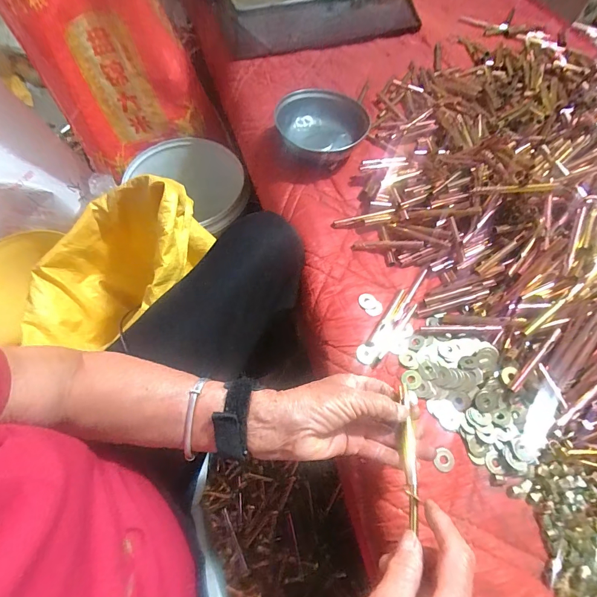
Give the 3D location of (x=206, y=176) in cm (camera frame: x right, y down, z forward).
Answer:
(-24.5, -32.6, 94.1)

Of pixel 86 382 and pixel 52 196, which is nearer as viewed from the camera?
pixel 86 382

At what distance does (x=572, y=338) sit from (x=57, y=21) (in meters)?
0.873

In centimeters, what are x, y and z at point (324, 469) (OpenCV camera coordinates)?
(4.8, 32.1, 65.8)

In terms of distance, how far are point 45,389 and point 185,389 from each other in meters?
0.107

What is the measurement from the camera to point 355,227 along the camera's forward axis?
0.493 m

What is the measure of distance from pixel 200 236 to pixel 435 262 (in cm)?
36.3

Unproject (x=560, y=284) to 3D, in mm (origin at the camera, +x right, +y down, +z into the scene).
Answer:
(303, -16, 406)

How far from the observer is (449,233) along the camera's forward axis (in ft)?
1.498

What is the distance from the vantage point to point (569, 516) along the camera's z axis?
1.091 feet

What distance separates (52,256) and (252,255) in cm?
36.6

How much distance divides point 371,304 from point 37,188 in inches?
32.65

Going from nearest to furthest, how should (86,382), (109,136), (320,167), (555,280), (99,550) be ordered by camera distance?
(99,550), (86,382), (555,280), (320,167), (109,136)

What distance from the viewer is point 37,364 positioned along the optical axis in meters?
0.278

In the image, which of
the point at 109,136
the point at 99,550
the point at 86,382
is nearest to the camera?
the point at 99,550

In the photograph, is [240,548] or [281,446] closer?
[281,446]

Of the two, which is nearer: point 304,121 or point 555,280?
point 555,280

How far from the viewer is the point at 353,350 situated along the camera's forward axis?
1.348 ft

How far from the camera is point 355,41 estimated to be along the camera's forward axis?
69.9 centimetres

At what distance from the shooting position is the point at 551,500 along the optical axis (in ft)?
1.116

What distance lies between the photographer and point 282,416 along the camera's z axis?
0.960 feet

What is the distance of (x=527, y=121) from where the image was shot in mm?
579

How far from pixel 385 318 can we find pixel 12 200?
36.13 inches
